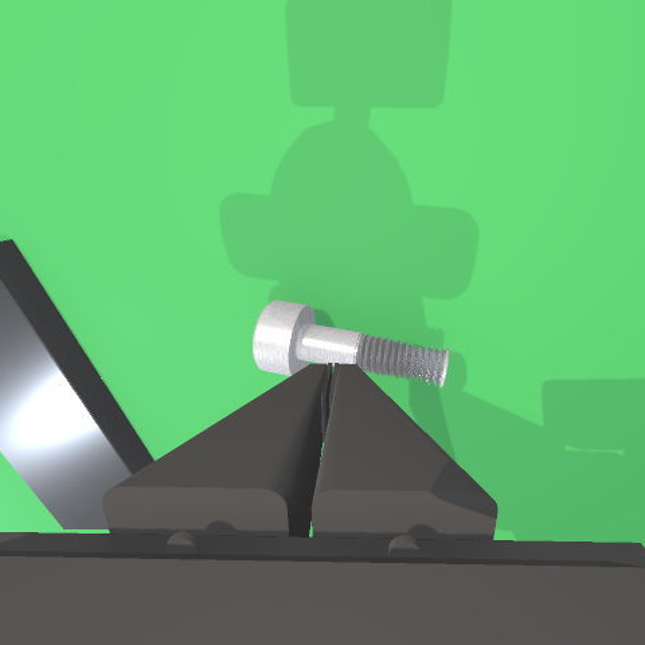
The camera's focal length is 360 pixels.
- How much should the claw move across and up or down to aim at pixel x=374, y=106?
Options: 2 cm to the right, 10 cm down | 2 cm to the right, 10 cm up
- 2 cm to the right, 10 cm up
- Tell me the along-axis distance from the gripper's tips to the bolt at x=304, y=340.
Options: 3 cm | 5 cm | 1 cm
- 5 cm
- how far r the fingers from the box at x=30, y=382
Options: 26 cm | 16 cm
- 26 cm
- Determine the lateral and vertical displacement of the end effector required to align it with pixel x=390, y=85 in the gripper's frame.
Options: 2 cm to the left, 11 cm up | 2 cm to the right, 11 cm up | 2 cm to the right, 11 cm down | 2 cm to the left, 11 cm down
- 2 cm to the right, 11 cm up
